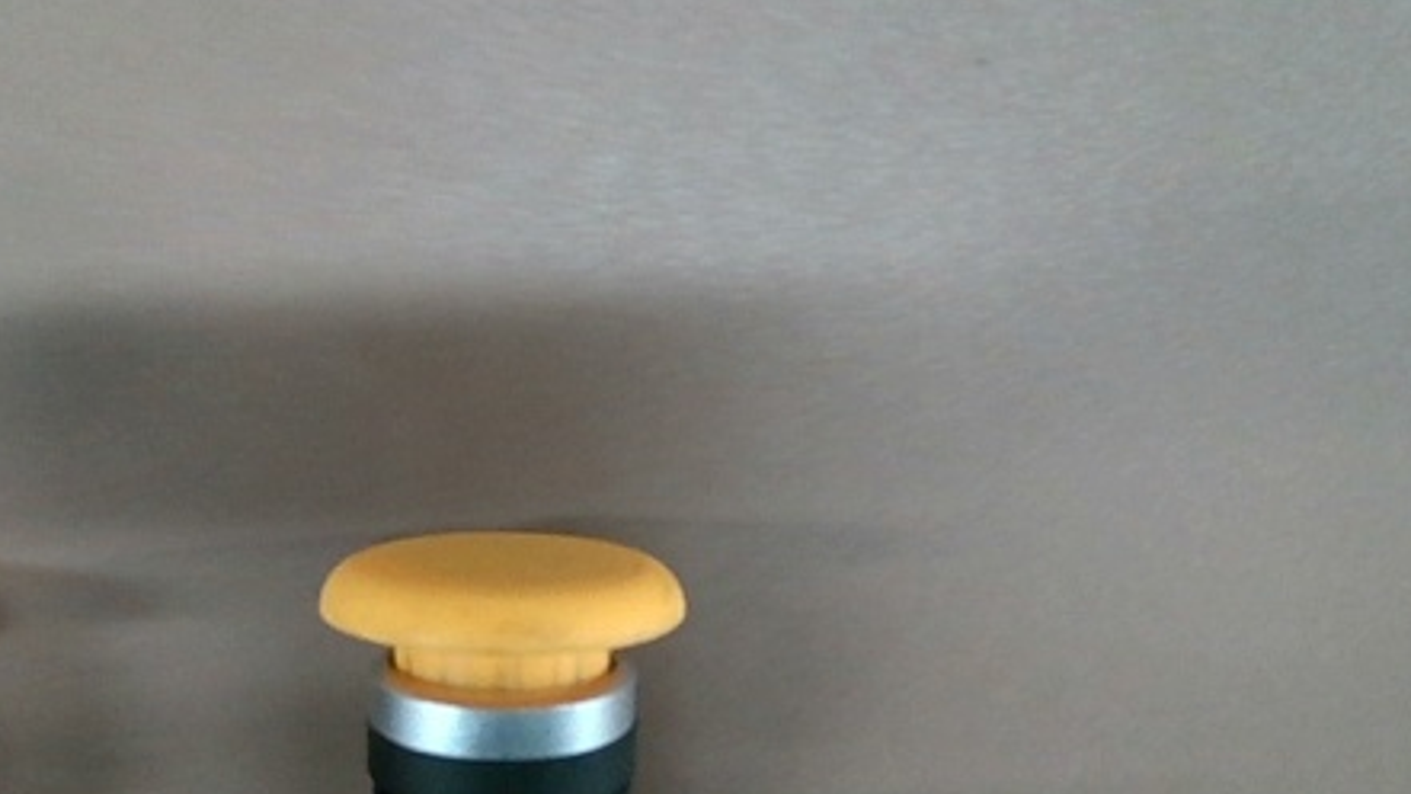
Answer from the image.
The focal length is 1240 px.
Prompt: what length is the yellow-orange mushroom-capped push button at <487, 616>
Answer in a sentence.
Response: In the real world, the longest dimension of the yellow-orange mushroom-capped push button at <487, 616> is about 1.5 inches.

